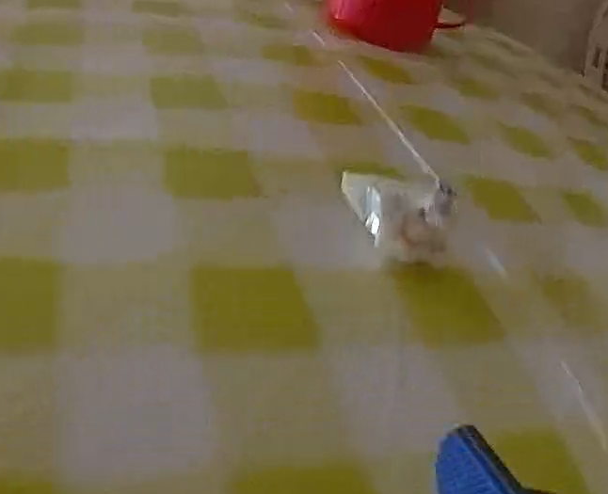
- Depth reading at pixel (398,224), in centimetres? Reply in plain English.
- Looking through the camera, pixel (398,224) is about 32.6 cm away.
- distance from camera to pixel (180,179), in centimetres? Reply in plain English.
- The depth of pixel (180,179) is 32.7 cm.
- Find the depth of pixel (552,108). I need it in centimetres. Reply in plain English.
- From where the picture was taken, pixel (552,108) is about 68.6 cm away.
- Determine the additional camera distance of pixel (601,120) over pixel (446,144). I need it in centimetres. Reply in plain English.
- Subtracting the depth of pixel (446,144) from that of pixel (601,120) gives 24.8 cm.
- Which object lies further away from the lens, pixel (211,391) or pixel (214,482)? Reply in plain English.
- Between pixel (211,391) and pixel (214,482), the greater distance from the camera belongs to pixel (211,391).
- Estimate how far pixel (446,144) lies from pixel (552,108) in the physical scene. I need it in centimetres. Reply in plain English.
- distance from pixel (552,108) to pixel (446,144) is roughly 30.2 cm
